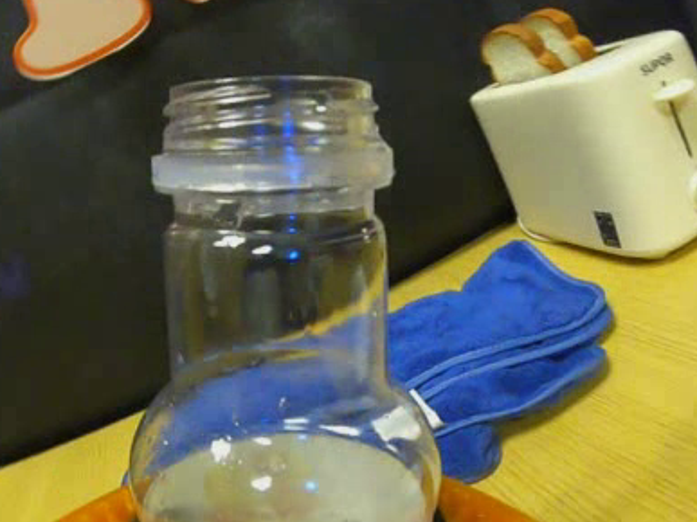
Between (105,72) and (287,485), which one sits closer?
(287,485)

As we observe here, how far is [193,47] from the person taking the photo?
432mm

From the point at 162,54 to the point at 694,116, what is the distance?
41.4 cm

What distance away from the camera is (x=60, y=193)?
426 mm

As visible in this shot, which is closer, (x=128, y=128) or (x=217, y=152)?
(x=217, y=152)

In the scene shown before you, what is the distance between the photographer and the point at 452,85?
514 millimetres

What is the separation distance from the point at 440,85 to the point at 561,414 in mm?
360

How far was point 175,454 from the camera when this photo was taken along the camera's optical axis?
0.312ft

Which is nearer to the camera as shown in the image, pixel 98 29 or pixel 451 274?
pixel 98 29

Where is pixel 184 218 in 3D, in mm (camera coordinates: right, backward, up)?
(-27, -91, 8)

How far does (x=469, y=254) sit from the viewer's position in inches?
21.91

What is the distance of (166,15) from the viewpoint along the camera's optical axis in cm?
41.7

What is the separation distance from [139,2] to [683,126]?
0.429 meters

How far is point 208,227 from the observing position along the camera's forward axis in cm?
8.9

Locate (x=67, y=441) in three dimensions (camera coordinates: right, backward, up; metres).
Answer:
(-0.260, -0.475, -0.199)

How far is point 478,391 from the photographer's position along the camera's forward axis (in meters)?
0.290

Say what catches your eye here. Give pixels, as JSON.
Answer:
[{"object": "water bottle", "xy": [283, 418]}]

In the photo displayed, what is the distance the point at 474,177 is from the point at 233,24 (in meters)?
0.275
